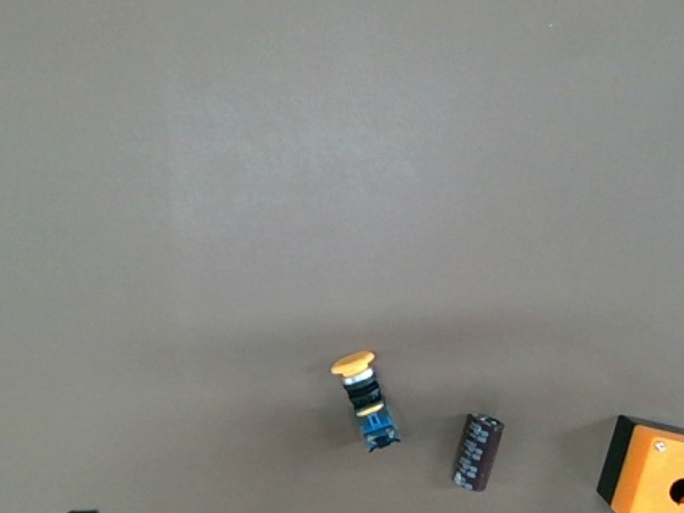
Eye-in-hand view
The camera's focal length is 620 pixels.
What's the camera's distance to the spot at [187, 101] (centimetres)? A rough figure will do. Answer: It's 53 centimetres away.
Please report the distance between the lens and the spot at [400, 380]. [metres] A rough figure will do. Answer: Somewhere near 0.54 metres.
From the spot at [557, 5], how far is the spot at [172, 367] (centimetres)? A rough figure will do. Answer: ~45 centimetres
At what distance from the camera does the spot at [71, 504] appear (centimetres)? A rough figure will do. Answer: Looks like 55 centimetres.
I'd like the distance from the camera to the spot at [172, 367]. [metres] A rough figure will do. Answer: Around 0.54 metres.
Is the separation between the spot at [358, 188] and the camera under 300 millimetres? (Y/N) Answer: N
